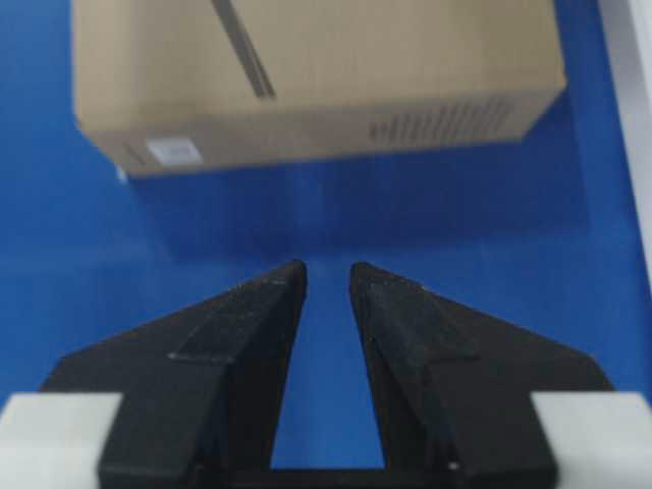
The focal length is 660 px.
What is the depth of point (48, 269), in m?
0.337
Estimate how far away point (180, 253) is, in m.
0.338
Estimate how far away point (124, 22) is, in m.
0.287
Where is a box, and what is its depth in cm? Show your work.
Position in the image: (317, 72)
Edges: (74, 88), (564, 88)
Span in pixels = 564 - 74 = 490 px
True span ~ 21.0 cm
Depth = focal length * true span / span in pixels = 660 * 21.0 / 490 = 28.3 cm
